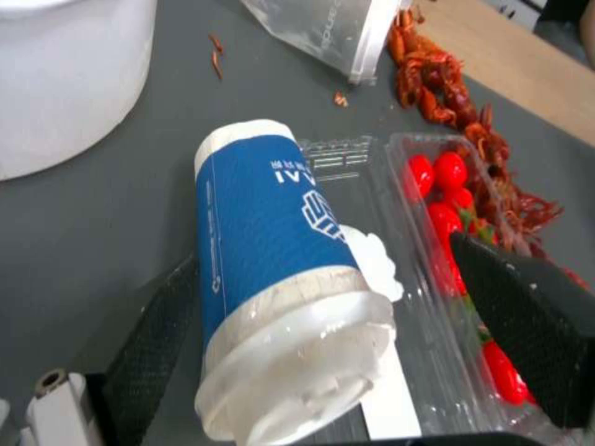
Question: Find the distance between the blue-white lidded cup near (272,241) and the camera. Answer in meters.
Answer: 0.13 meters

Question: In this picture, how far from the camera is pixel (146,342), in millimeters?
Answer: 86 millimeters

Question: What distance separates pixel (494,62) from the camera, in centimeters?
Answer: 47 centimeters

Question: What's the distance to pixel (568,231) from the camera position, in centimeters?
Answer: 35 centimeters

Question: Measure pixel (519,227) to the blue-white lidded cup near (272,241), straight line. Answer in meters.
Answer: 0.26 meters

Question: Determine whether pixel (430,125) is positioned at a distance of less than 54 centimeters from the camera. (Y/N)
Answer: Y

